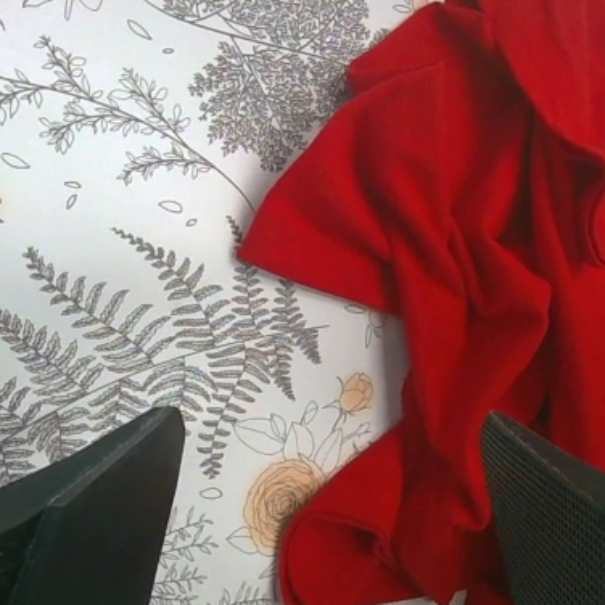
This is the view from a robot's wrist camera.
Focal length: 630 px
If a printed copy of the photo were rotated by 180 degrees once, where would the red cloth located at (514,190) be, right or left?
left
If you kept only the pixel columns with index above width / 2, would the part of the red cloth located at (514,190) still be visible?
yes
Turned upside down by a half turn, would the image show the grey floral-print cloth located at (63,132) in its right half?
yes
